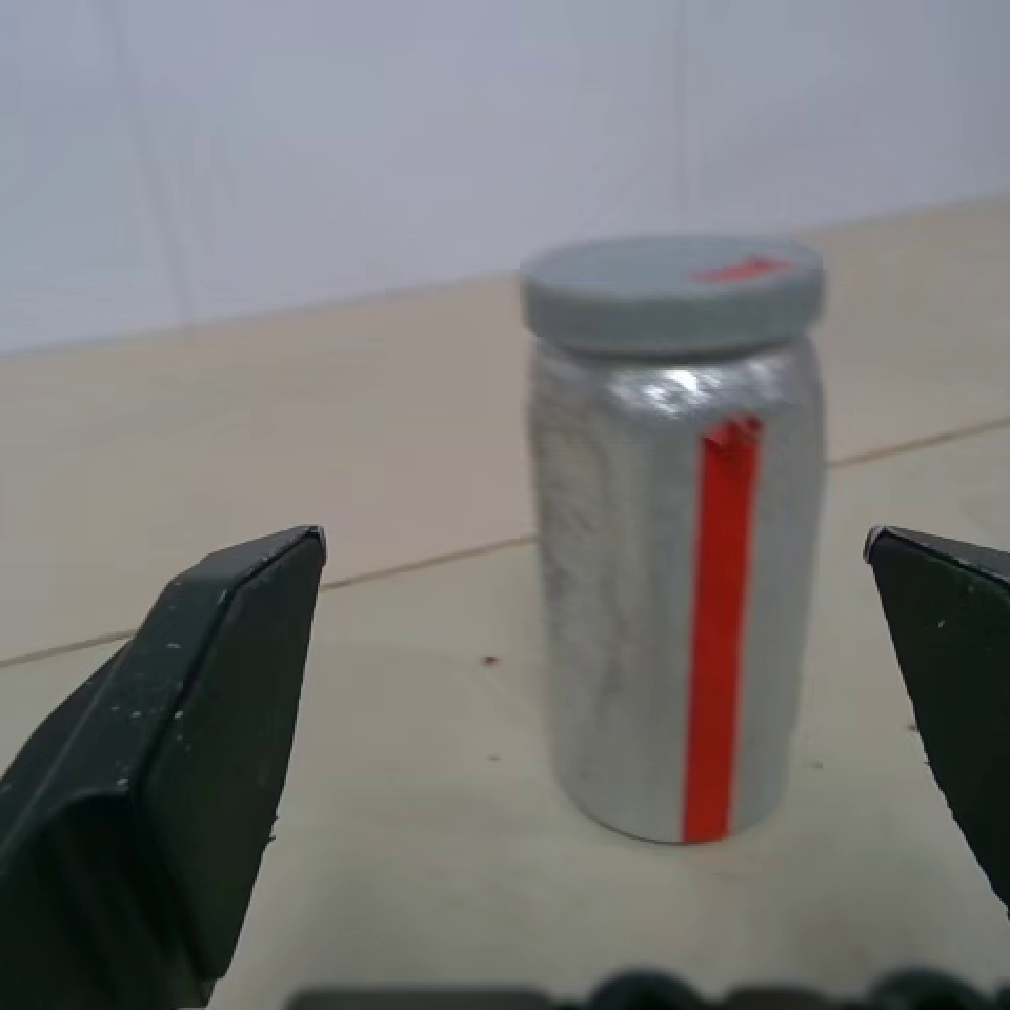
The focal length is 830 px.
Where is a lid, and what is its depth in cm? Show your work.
Pixel: (653, 295)
Edge pixels: (524, 296), (821, 296)
Apparent size = 821 - 524 = 297 px
Physical size ~ 4.6 cm
Depth = focal length * physical size / apparent size = 830 * 4.6 / 297 = 12.9 cm
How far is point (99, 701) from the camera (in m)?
0.065
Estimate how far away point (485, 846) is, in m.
0.156
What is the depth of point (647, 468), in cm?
12.9
